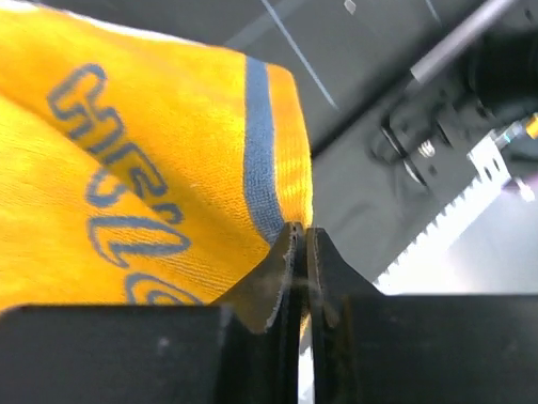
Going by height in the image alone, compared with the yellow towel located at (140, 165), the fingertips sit lower.
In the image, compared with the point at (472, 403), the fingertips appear higher.
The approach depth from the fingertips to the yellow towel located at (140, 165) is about 3.1 cm.
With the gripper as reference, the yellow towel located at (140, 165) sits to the left.
